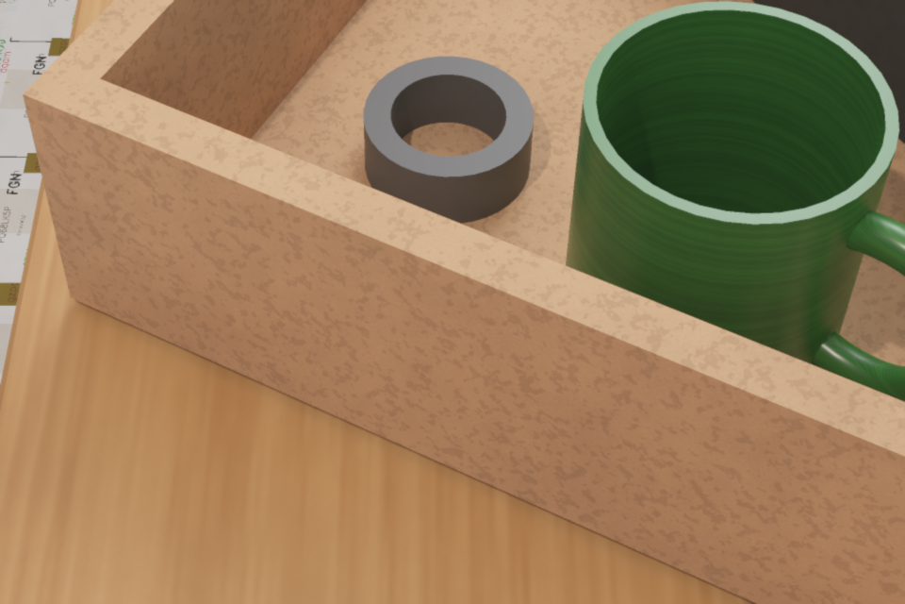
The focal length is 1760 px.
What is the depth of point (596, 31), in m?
0.54
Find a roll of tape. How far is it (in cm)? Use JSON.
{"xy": [449, 102], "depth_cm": 50.4}
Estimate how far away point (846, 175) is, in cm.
43.5
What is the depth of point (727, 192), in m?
0.47
